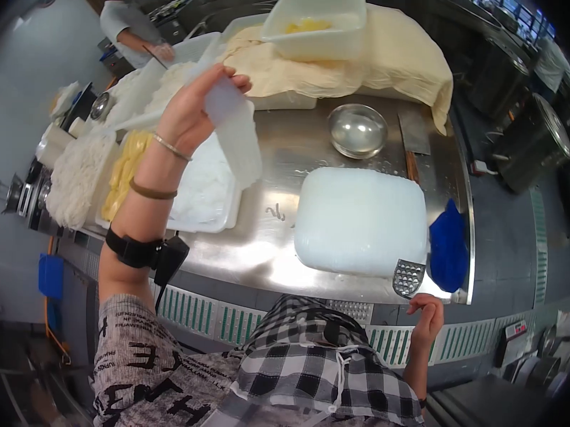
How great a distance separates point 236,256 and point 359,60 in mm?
657

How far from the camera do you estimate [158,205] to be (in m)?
0.223

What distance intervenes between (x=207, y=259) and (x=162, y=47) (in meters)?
1.017

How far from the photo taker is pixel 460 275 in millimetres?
448

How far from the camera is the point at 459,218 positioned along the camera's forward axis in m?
0.502

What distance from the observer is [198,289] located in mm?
1302

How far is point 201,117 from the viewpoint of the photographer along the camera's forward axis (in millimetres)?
226

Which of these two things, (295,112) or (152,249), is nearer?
(152,249)

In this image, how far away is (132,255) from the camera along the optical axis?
21.2cm

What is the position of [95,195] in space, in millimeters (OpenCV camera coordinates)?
(-656, -64, 549)

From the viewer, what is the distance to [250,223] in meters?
0.609

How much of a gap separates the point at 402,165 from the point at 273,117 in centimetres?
42.4

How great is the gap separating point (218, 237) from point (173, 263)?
0.360 meters

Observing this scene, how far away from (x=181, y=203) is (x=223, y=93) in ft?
1.390

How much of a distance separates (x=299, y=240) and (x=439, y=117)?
25.80 inches

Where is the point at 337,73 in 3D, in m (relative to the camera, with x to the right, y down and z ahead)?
(0.154, -0.400, 0.522)

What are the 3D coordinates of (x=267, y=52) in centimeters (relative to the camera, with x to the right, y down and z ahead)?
(-4.6, -47.8, 52.1)

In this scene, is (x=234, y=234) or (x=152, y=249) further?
(x=234, y=234)

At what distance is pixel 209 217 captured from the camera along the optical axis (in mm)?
586

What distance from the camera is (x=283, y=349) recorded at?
23.2cm
